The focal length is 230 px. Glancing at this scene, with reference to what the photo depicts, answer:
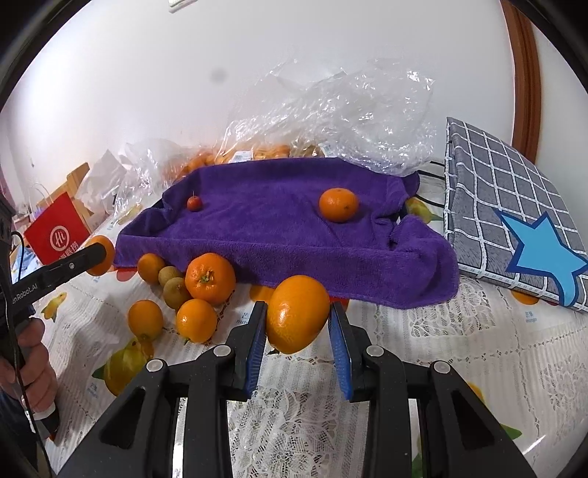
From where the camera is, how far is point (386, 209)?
0.709 ft

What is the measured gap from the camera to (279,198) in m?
0.299

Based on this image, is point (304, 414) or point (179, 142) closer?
point (304, 414)

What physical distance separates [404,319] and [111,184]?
744 millimetres

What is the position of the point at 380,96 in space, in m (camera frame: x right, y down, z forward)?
(0.109, -0.205, 0.238)

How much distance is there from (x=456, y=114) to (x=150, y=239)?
60.3 cm

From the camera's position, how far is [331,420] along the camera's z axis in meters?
0.103

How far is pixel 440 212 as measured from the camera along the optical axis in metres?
0.247

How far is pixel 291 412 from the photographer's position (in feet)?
0.360

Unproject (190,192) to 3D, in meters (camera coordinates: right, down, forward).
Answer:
(-0.180, -0.097, 0.338)

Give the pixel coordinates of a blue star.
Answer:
(540, 253)

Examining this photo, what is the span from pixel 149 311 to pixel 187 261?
0.062 meters

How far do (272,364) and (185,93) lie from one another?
2.053ft

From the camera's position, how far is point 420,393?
0.198ft

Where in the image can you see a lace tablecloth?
[459,342]

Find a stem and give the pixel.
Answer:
(193, 194)

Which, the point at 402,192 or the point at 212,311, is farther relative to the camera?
the point at 402,192

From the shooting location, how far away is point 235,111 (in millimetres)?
407

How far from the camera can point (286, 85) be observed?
360 mm

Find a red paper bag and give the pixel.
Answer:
(58, 231)

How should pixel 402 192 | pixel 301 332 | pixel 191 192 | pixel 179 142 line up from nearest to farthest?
pixel 301 332 < pixel 402 192 < pixel 191 192 < pixel 179 142
